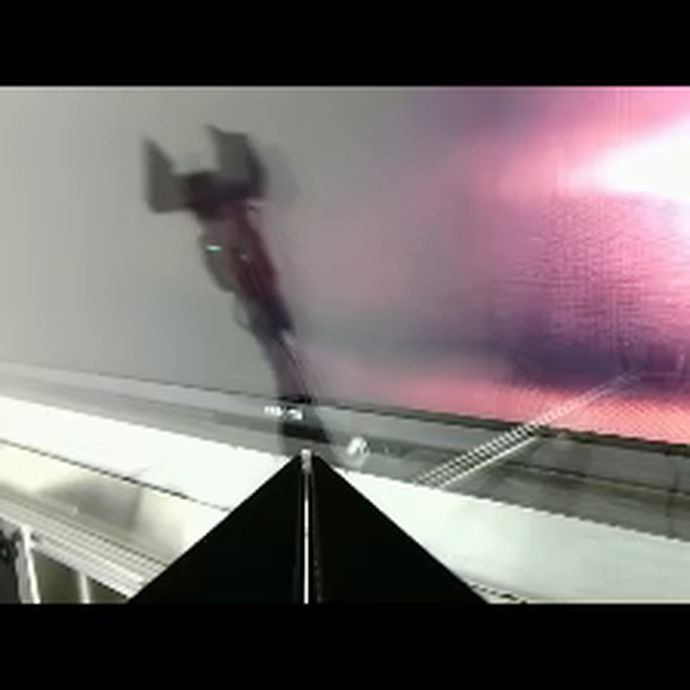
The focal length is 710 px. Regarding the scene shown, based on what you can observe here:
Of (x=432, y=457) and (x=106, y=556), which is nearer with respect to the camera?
(x=432, y=457)

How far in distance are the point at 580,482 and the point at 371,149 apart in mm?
168

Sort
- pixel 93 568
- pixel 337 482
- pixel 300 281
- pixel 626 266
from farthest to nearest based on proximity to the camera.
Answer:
pixel 93 568 → pixel 300 281 → pixel 626 266 → pixel 337 482

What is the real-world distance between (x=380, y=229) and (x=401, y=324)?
45mm

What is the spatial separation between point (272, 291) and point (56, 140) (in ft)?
0.712

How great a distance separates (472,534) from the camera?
304mm

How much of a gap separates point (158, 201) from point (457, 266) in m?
0.207

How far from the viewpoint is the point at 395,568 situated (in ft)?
0.430

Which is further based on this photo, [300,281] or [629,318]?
[300,281]

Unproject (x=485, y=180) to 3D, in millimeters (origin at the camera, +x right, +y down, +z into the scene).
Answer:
(74, -81, 281)

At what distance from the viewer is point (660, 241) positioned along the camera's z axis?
0.243 metres

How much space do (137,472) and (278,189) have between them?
22.6cm

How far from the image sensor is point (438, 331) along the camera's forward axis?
0.313 m

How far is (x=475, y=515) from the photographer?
0.302m

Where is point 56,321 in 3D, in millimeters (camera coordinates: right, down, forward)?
(-188, -48, 547)

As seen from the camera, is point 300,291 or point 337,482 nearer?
point 337,482

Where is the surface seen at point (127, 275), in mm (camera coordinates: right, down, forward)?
(-114, -71, 468)

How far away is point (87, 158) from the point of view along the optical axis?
463 millimetres

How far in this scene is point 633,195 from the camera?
0.805 ft

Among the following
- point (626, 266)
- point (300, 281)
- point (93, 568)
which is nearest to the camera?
point (626, 266)

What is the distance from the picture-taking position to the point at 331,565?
14.6cm

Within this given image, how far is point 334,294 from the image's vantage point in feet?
1.145

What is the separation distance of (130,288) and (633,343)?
0.318m
